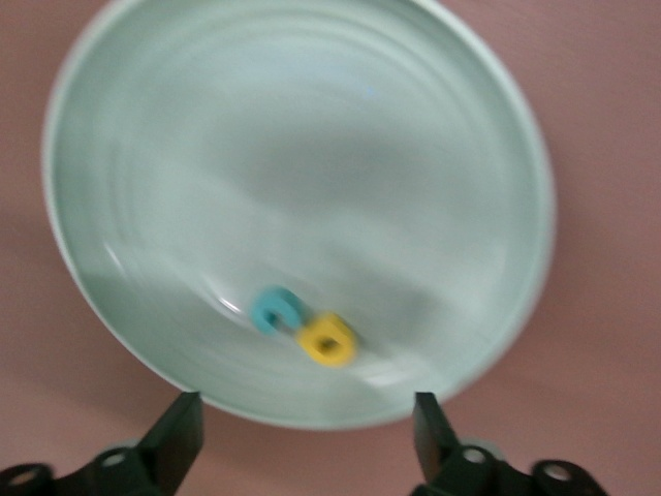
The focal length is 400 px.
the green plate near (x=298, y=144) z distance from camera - 16.2 centimeters
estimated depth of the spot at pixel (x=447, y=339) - 18.4 centimeters
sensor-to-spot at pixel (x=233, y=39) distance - 14.4 centimeters
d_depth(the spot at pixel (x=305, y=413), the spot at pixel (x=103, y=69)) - 6.1 centimeters
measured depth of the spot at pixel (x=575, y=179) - 15.9 centimeters
